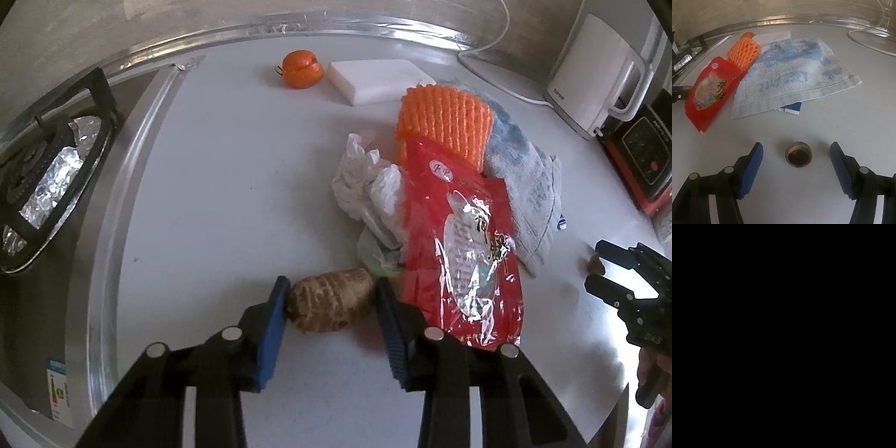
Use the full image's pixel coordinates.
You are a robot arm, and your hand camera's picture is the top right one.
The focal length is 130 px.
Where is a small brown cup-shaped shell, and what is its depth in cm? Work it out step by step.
Position in the image: (799, 156)
Endpoints: (784, 154), (812, 154)
Size in pixels = 812 - 784 = 28 px
Real size ~ 2.4 cm
Depth = focal length * real size / size in pixels = 130 * 2.4 / 28 = 11.1 cm
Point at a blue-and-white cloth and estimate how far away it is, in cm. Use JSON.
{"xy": [794, 74], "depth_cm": 16.8}
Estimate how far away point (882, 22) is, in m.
0.274
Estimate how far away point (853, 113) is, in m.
0.145
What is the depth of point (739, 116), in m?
0.157
